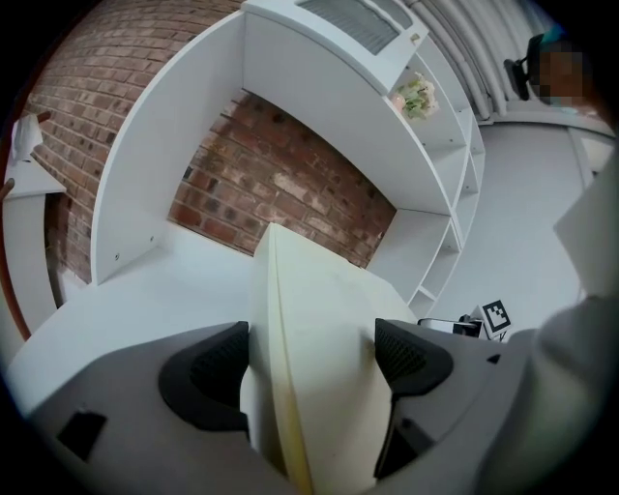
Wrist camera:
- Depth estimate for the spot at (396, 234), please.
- Approx. 52.5 cm.
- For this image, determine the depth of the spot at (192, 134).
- Approx. 23.0 cm.
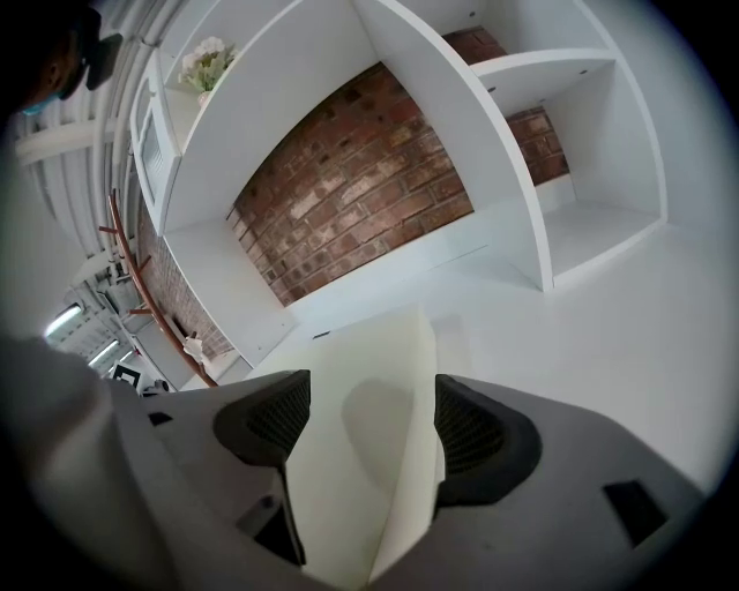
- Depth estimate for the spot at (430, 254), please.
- Approx. 39.9 cm.
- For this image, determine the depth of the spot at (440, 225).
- Approx. 43.5 cm.
